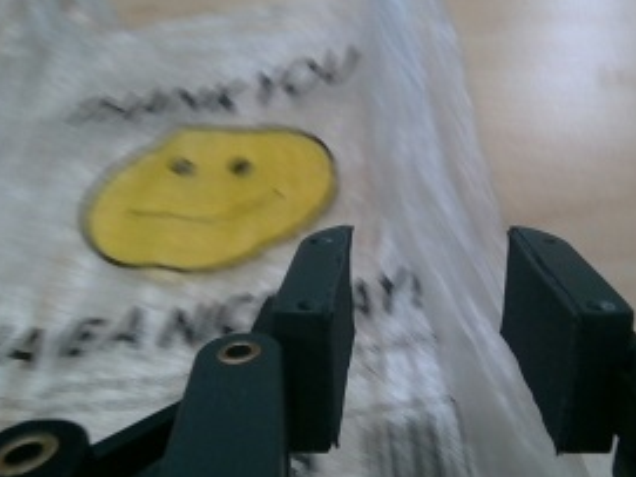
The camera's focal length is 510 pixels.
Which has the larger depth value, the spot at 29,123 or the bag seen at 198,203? the spot at 29,123
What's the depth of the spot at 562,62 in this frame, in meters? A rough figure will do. roughly 0.21 m
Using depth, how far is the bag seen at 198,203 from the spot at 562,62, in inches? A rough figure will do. roughly 7 in
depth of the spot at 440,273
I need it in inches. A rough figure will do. roughly 6 in
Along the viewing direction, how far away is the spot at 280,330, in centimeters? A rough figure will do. roughly 8 cm
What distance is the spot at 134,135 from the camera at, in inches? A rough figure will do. roughly 9 in
